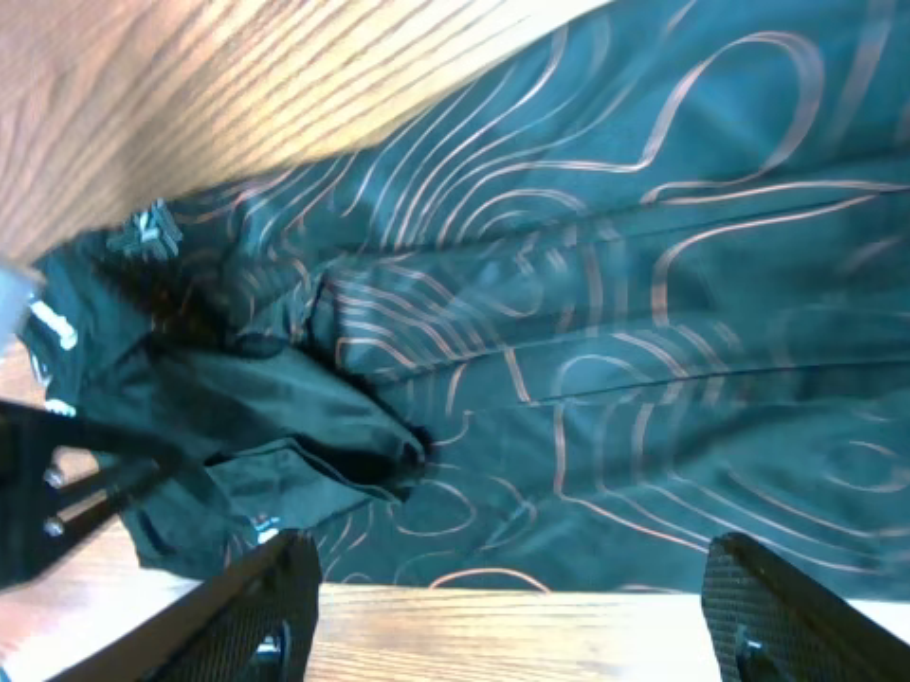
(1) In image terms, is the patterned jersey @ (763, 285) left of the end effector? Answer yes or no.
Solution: no
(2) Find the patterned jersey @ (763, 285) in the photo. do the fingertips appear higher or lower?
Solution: lower
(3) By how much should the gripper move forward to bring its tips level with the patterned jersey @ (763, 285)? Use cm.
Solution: 13.3
